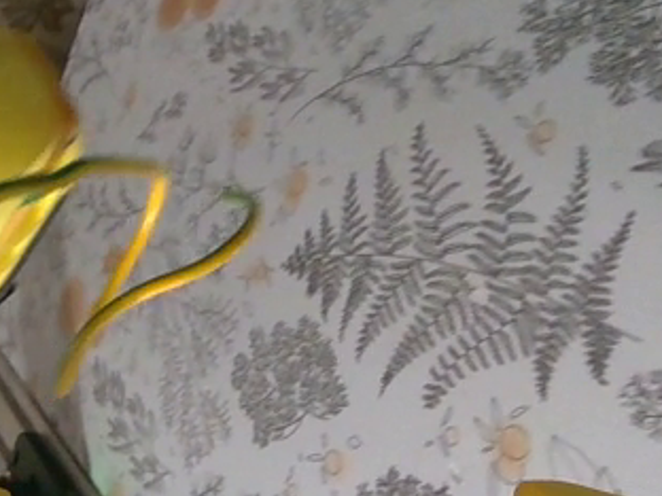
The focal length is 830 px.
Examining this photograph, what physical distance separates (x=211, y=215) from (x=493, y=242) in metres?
0.18

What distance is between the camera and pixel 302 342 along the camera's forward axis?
1.131 ft

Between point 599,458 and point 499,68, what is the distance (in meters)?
0.13

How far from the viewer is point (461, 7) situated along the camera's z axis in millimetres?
315

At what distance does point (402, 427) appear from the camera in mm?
297

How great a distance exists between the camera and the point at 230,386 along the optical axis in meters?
0.38

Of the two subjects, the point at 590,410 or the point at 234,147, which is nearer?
the point at 590,410

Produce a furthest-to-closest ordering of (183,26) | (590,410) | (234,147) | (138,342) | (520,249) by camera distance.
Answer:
(183,26), (138,342), (234,147), (520,249), (590,410)

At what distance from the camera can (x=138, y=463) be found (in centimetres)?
42.0

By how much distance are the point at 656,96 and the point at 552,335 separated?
7.7 centimetres

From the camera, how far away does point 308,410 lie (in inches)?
13.16

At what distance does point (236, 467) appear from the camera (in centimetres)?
36.1

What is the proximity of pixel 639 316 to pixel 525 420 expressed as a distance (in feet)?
0.16

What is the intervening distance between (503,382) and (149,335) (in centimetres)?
22.6

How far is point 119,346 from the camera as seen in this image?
0.46 m

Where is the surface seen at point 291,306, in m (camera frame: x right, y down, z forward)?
(-0.017, 0.025, 0.354)

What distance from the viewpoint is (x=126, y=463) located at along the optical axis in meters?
0.43

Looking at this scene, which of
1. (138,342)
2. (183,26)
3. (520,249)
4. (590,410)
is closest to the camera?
(590,410)

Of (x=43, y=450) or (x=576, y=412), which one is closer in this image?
(x=576, y=412)

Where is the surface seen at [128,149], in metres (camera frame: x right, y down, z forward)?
(-0.125, -0.061, 0.499)

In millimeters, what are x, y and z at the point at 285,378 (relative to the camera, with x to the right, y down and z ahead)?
(-20, 54, 348)

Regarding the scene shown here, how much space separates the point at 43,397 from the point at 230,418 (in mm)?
206

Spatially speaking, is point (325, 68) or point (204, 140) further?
point (204, 140)
